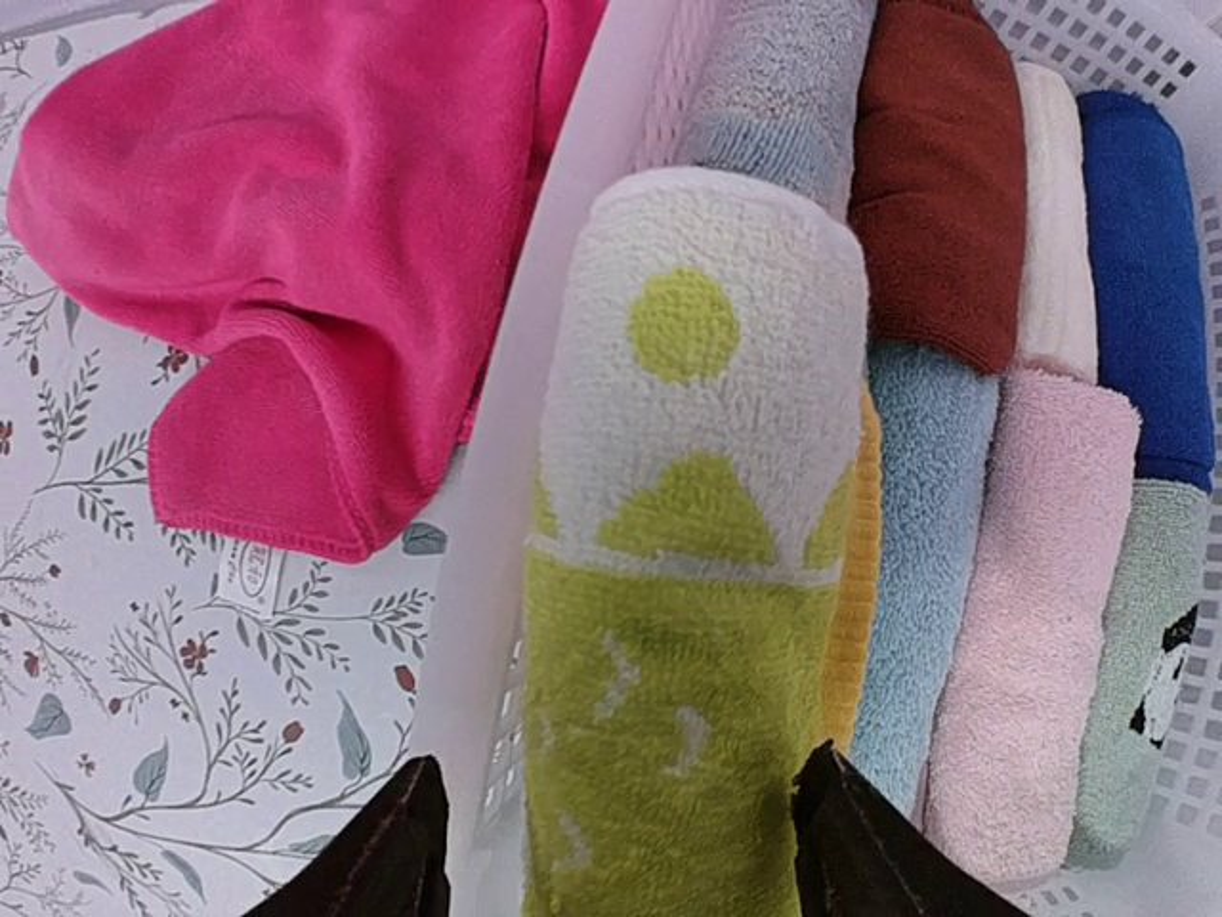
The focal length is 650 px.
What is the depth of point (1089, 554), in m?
0.157
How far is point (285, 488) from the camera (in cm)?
20.4
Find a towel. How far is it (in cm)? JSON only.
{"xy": [684, 558], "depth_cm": 8.7}
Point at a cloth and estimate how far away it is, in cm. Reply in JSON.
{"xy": [1058, 488], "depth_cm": 15.8}
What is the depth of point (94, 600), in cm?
19.8
